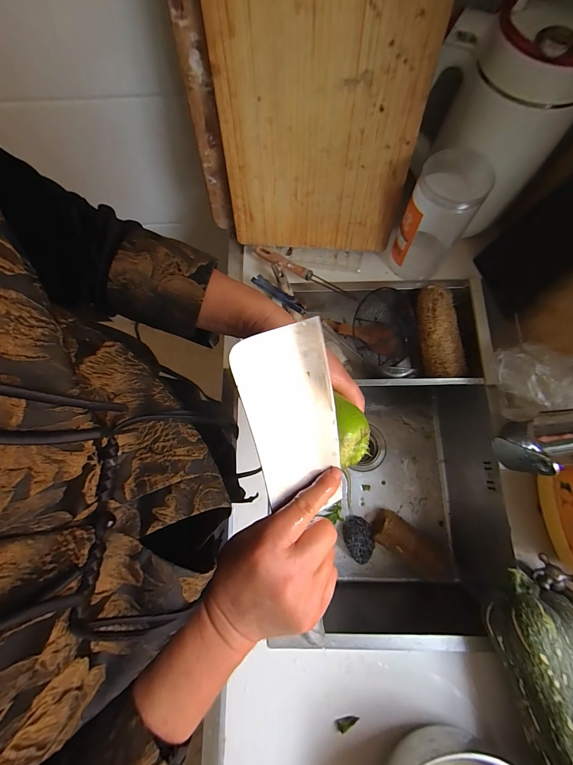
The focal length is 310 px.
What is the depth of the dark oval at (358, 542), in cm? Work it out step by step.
Edge pixels: (350, 515), (366, 564)
Real size ≈ 10.9 cm
Apparent size = √((366 − 350)² + (564 − 515)²) = 52 px
Depth = focal length × real size ÷ apparent size = 310 × 10.9 ÷ 52 = 65.0 cm
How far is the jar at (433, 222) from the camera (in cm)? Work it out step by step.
Edge pixels: (474, 151), (396, 274)
Real size ≈ 25.6 cm
Apparent size = √((474 − 396)² + (274 − 151)²) = 146 px
Depth = focal length × real size ÷ apparent size = 310 × 25.6 ÷ 146 = 54.4 cm
